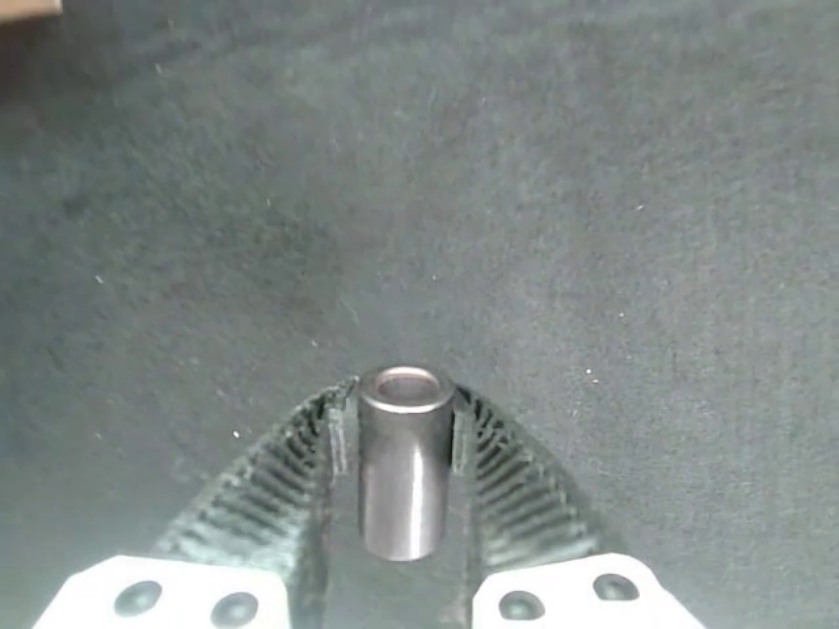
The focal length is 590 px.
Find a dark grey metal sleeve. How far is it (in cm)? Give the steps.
Location: (404, 486)
Opposite edges: (398, 560), (408, 367)
Apparent size = sqrt((408 - 398)**2 + (560 - 367)**2) = 193 px
True size ~ 4.1 cm
Depth = focal length * true size / apparent size = 590 * 4.1 / 193 = 12.5 cm
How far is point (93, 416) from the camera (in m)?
0.19
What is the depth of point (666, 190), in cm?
16.7
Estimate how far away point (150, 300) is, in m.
0.18
